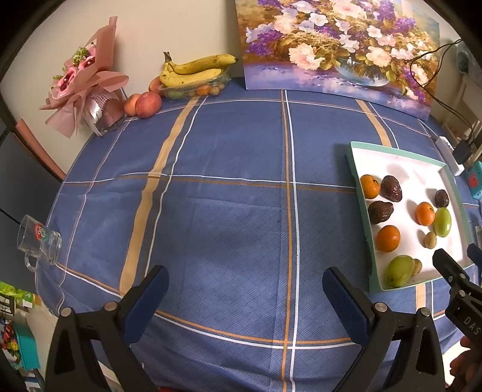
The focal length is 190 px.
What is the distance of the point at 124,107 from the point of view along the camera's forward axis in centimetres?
39.7

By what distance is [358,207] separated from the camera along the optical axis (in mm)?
231

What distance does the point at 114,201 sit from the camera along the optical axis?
284 mm

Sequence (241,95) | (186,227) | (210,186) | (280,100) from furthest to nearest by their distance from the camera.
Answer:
(241,95) > (280,100) > (210,186) > (186,227)

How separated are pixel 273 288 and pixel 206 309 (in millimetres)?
83

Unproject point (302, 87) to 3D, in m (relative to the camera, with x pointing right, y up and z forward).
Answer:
(0.148, 0.311, 0.369)

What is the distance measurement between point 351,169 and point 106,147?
1.864ft

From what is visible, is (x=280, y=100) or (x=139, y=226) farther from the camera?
(x=280, y=100)

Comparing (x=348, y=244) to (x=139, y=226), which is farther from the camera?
(x=139, y=226)

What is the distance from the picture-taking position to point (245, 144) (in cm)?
30.3

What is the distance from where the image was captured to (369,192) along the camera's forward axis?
8.38 inches

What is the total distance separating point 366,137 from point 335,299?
0.34m

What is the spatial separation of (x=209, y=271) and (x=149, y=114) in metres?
0.42

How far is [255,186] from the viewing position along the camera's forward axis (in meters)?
0.26

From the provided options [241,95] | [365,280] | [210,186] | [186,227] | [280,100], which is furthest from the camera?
[241,95]

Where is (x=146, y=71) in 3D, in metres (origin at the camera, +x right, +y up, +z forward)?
(-0.305, 0.443, 0.397)

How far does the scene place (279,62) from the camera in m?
0.33

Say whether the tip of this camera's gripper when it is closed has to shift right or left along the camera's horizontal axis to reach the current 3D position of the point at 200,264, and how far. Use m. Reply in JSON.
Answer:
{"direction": "left", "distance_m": 0.054}

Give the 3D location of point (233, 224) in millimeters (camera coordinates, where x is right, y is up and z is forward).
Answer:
(-13, -16, 241)

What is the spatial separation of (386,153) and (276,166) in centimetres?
21.4

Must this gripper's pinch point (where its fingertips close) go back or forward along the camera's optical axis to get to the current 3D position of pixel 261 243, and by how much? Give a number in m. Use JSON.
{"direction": "forward", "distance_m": 0.096}

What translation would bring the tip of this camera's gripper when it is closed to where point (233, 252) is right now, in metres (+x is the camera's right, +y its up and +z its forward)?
(-0.012, -0.015, 0.094)

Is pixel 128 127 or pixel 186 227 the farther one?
pixel 128 127

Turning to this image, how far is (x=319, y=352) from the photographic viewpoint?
15.4cm

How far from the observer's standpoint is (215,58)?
1.104ft

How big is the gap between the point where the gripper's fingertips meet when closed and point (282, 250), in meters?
0.10
